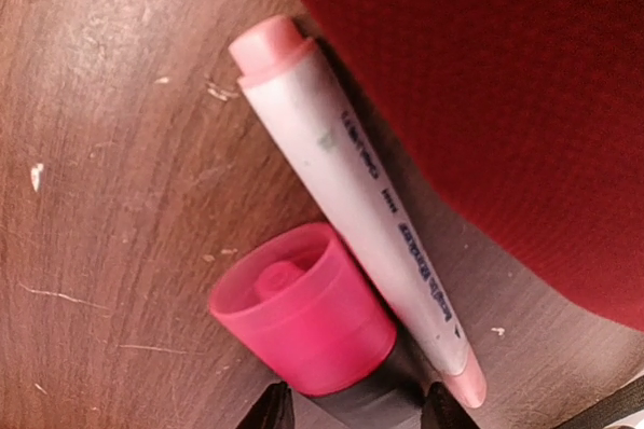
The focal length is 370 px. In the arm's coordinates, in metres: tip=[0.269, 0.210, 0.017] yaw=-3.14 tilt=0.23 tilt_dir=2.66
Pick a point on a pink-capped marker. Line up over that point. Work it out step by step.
Pink-capped marker: at (297, 309)
Spot straight below the gripper: (356, 400)
Gap right in the image ≈ -0.011 m
Gap up in the image ≈ 0.048 m
Image right, in the arm's axes = (cos(yaw), sin(yaw)) = (cos(-3.14), sin(-3.14)) = (-1.000, -0.002)
Image up, in the arm's axes = (-sin(yaw), cos(yaw)) = (0.002, -1.000)
Move = gap right · image right + gap up · image up = -0.011 · (-1.000, -0.002) + 0.048 · (0.002, -1.000) = (0.011, -0.048) m
New position = tip + move = (0.269, 0.210) + (0.011, -0.048) = (0.280, 0.162) m
Distance to move = √(0.011² + (-0.048)²) = 0.049 m
Already lined up (within 0.02 m)? 0.049 ≥ 0.02, so no
